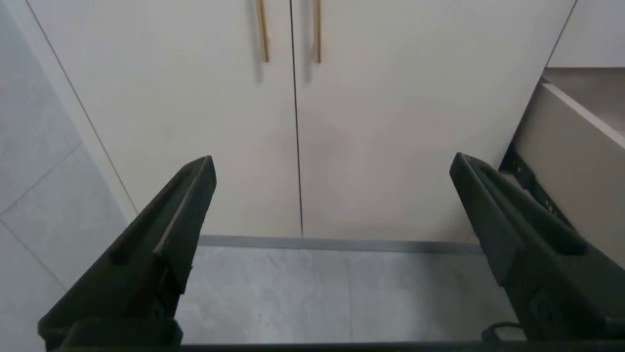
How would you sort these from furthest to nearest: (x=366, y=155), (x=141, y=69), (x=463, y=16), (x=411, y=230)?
(x=411, y=230) > (x=366, y=155) > (x=141, y=69) > (x=463, y=16)

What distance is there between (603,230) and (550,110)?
0.207 metres

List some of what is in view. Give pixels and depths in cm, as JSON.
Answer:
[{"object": "cabinet doors", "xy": [288, 99], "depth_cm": 57.6}]

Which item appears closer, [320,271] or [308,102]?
[308,102]

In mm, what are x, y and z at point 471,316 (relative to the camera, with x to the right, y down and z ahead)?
(392, 342, 779)

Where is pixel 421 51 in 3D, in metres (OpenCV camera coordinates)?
(0.175, -0.203, 0.510)

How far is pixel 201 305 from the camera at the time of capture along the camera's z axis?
801mm

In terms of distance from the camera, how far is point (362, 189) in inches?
28.16

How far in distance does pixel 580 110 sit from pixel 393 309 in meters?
0.573

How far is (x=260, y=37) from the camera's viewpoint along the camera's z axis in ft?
1.568

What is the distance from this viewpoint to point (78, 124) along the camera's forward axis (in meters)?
0.615

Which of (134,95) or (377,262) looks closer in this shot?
(134,95)

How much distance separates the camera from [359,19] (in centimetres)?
48.2

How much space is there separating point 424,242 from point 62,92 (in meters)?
0.888

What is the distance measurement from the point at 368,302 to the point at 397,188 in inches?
12.38

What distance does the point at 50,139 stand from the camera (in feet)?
1.864

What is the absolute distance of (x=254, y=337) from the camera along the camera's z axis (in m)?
0.735

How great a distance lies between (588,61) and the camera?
20.00 inches
